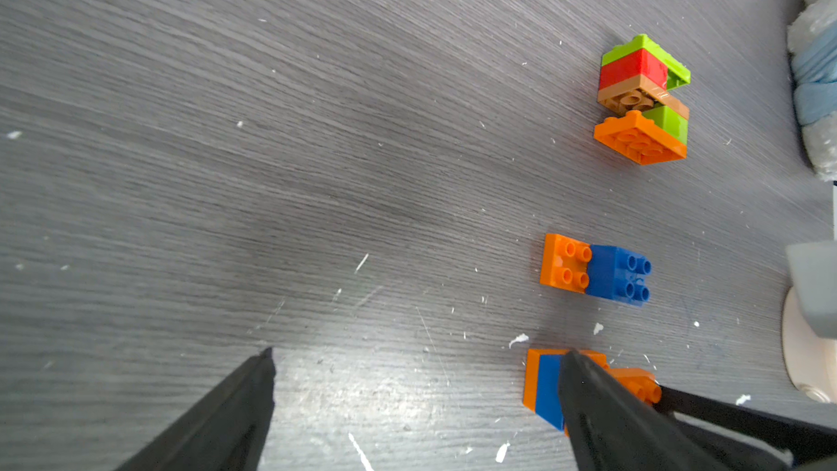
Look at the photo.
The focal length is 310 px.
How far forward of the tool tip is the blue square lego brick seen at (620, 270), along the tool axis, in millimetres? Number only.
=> 93
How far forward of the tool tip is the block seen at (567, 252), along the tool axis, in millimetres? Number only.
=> 101
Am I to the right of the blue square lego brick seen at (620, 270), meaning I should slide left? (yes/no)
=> No
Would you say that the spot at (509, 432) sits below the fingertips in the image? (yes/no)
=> Yes
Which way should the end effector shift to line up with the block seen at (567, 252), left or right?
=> right
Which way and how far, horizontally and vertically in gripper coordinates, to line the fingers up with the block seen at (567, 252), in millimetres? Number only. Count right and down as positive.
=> 100, 30
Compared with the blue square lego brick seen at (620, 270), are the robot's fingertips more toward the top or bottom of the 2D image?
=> Bottom
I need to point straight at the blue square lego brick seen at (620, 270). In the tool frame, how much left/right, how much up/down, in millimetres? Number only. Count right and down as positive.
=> 131, 37
